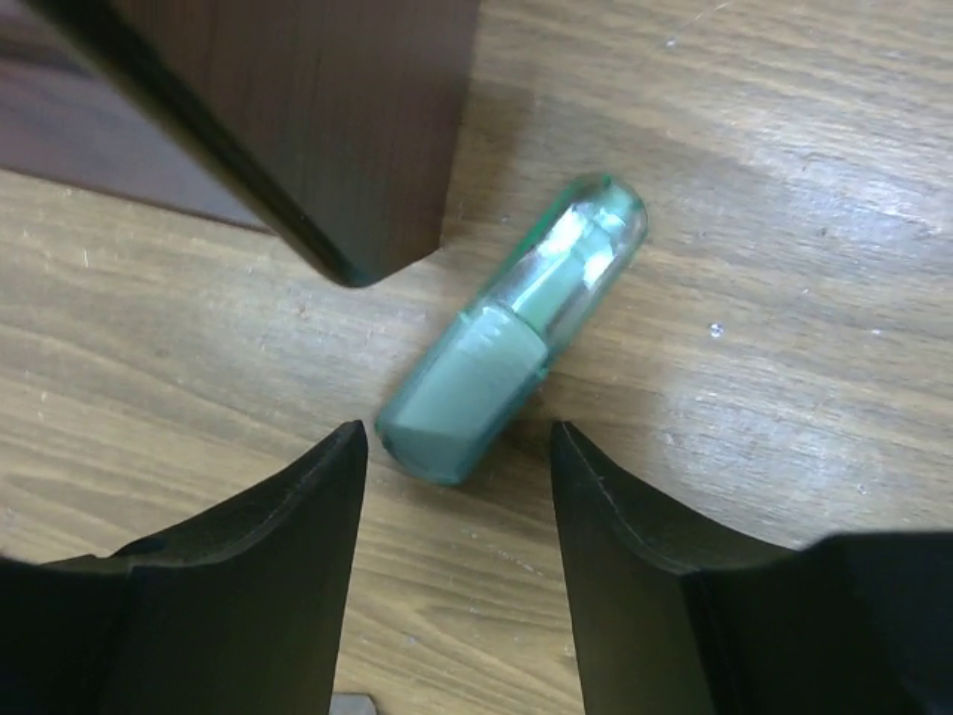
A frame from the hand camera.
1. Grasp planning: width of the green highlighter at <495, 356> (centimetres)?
2.3 cm
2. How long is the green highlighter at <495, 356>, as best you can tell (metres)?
0.084 m
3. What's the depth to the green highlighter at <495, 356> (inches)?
5.3 in
